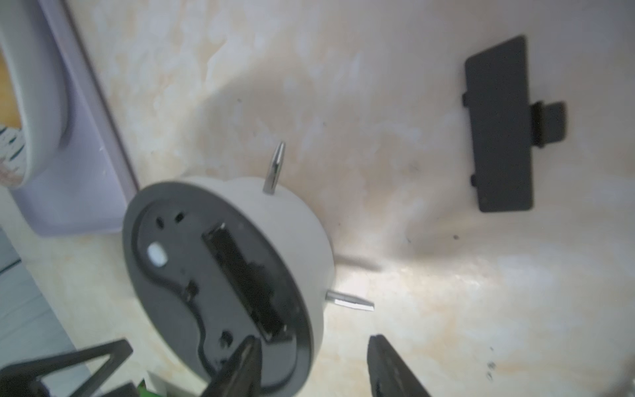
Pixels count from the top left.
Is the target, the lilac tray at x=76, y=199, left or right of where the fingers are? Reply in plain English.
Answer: In the photo, the lilac tray is found to the left of the gripper.
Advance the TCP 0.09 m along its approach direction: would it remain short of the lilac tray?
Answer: Yes
